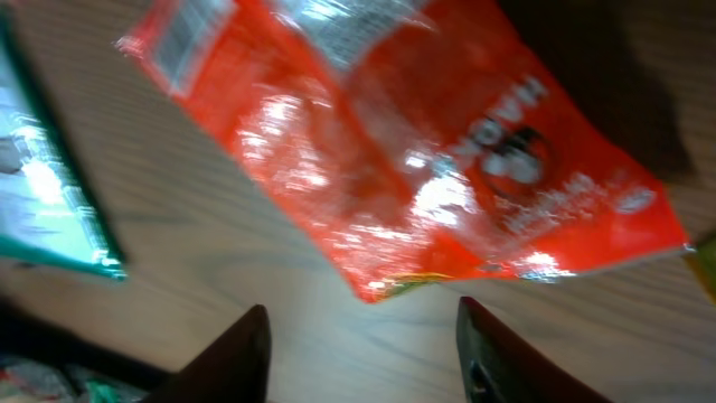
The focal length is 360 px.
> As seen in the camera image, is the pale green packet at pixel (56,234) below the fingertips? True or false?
False.
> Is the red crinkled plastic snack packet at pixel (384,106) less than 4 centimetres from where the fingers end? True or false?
false
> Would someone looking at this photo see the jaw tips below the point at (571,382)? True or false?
False.
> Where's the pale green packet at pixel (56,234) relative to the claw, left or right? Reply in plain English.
Relative to my fingers, the pale green packet at pixel (56,234) is on my left.
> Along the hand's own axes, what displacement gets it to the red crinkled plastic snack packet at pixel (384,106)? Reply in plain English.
The TCP reaches the red crinkled plastic snack packet at pixel (384,106) after a tool-frame translation of 0.8 centimetres to the right, 5.4 centimetres up and 2.5 centimetres forward.
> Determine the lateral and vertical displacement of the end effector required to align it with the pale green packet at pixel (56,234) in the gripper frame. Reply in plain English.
In gripper coordinates, pointing the fingers straight at the pale green packet at pixel (56,234) calls for a shift of 17.5 centimetres to the left and 3.5 centimetres down.
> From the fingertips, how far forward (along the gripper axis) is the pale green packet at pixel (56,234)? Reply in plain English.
The gripper's remaining advance to be level with the pale green packet at pixel (56,234) is 11.0 centimetres.
